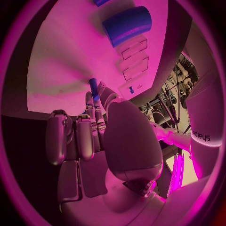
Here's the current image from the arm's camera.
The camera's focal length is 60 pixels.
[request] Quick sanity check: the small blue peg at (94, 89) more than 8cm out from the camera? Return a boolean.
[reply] True
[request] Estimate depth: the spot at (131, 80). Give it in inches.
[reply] About 8in
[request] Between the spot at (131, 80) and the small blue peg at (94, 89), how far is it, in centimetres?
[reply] About 13cm
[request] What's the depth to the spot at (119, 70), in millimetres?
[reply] About 147mm
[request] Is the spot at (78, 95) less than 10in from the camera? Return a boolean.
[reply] True
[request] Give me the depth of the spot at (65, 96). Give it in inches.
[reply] About 6in
